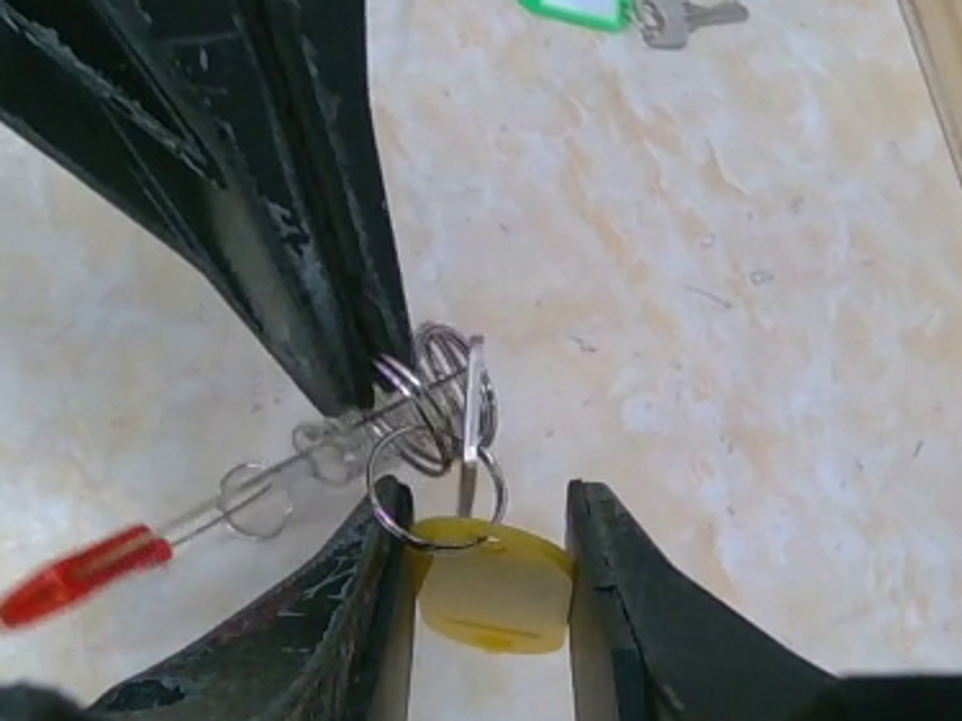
If you stood behind the lens, would the yellow tag at (496, 596) be on your right compared to the silver key at (668, 19)?
no
If the silver key at (668, 19) tows the yellow tag at (496, 596) behind it, which way is the pair heading in the image, right or left?
right
To get the silver key at (668, 19) sharp after focusing on the yellow tag at (496, 596), would the focus have to move closer in?
no
After turning the picture upside down, would the silver key at (668, 19) end up nearer the top edge than the yellow tag at (496, 596)?
no
Of the statements the yellow tag at (496, 596) is nearer or the silver key at (668, 19) is nearer, regarding closeness to the lens, which one holds?
the yellow tag is nearer
